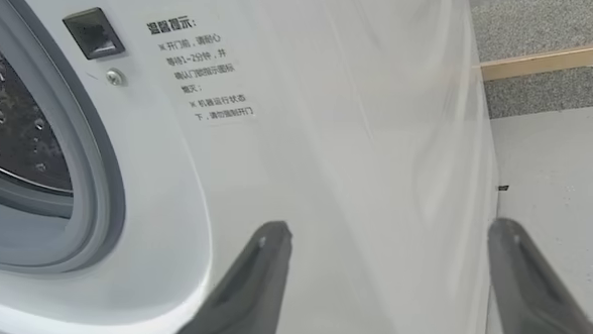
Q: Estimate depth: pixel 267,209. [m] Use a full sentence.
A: The estimated depth of pixel 267,209 from the camera is 0.267m.
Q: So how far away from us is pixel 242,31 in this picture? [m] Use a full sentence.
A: The estimated depth of pixel 242,31 from the camera is 0.204m.
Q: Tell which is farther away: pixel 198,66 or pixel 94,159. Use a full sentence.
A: Between pixel 198,66 and pixel 94,159, the more distant from the lens is pixel 94,159.
